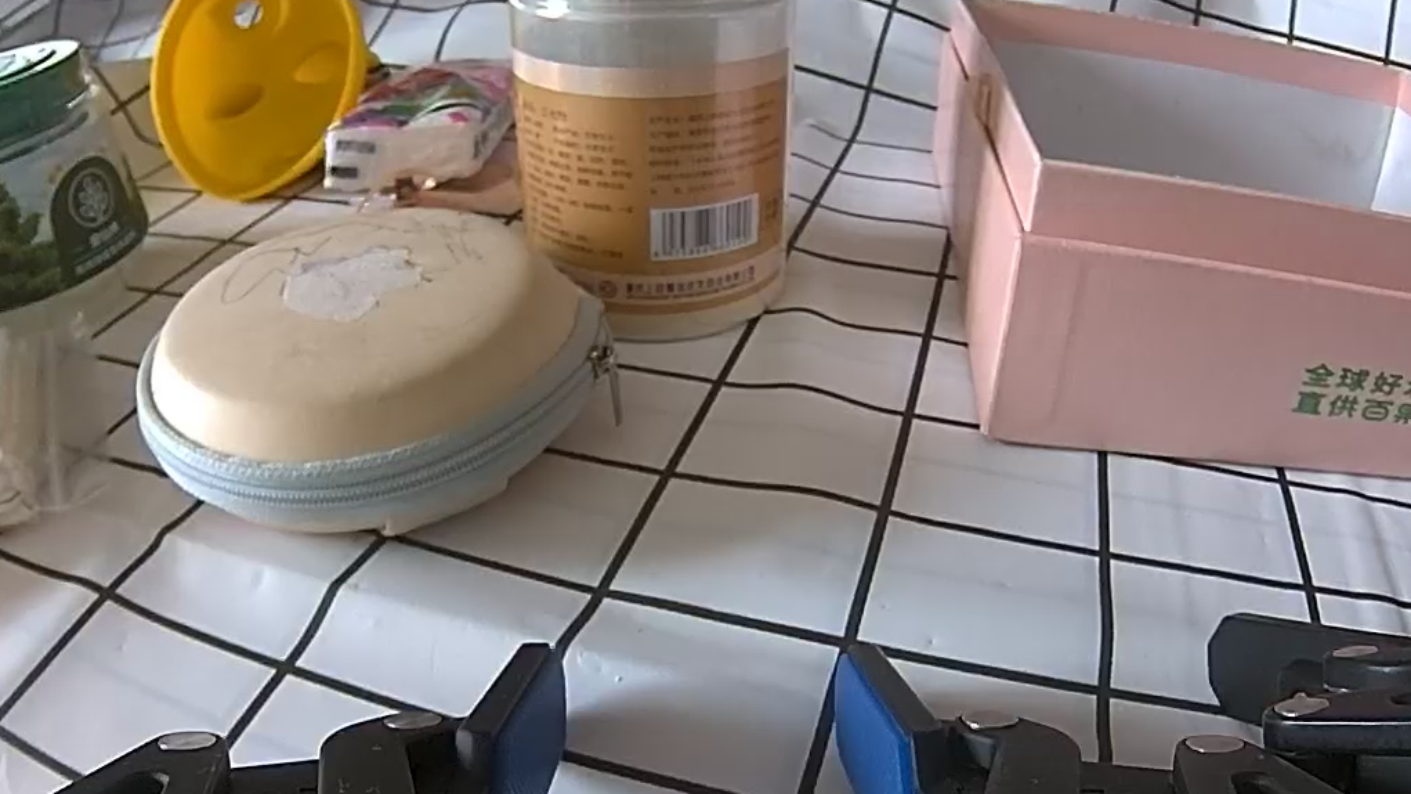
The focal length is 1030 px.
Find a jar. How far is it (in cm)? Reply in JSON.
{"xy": [647, 24], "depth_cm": 22.3}
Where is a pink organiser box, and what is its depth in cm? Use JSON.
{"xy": [1238, 249], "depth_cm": 19.3}
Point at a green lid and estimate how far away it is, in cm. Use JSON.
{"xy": [2, 100], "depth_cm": 23.4}
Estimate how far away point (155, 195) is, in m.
0.373
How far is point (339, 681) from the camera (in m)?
0.170
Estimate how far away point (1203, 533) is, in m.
0.204
